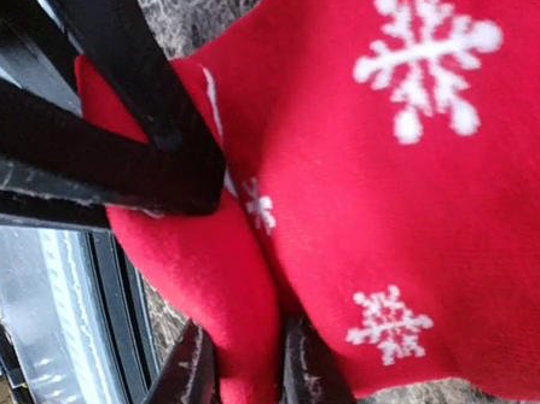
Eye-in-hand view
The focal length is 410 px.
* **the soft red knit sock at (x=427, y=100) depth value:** 5.6 centimeters
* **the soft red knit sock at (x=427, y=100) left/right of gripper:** Right
